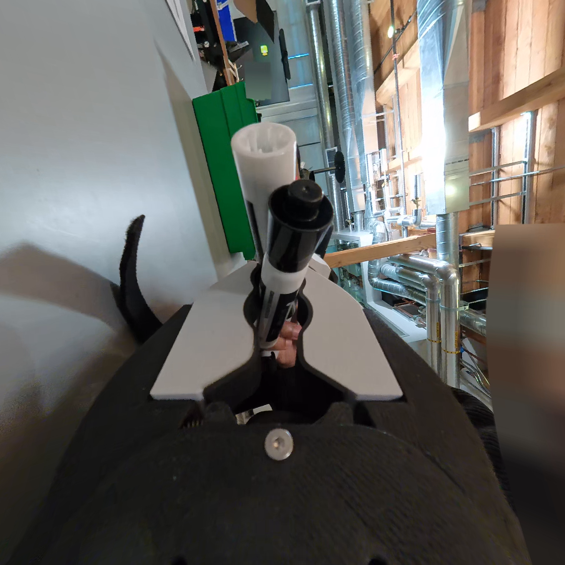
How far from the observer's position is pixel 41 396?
0.256ft

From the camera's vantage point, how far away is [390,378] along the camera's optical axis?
0.067m

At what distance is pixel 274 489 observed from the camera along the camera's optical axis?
4.4 cm

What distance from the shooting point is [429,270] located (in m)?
2.679

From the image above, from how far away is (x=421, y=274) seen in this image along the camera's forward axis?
2869 mm

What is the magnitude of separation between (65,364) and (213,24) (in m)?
3.008

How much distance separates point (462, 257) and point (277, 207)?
148.89 inches

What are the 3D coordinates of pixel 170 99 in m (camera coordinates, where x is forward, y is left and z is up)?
(0.281, 0.133, 0.216)

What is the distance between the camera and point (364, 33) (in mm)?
3938

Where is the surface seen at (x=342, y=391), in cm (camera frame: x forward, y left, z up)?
(6.5, -1.7, -3.0)

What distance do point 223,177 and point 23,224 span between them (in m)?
0.385

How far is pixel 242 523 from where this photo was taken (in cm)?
4.0

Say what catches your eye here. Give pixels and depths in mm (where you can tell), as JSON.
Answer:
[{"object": "black strap", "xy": [131, 275]}, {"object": "green bin", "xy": [223, 171], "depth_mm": 426}, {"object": "black-capped marker", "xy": [293, 232], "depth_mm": 64}]

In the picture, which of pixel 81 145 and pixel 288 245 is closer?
pixel 288 245

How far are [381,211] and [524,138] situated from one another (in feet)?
6.780

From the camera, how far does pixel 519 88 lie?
7.670 feet

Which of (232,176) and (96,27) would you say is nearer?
(96,27)

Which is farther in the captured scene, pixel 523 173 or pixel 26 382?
pixel 523 173
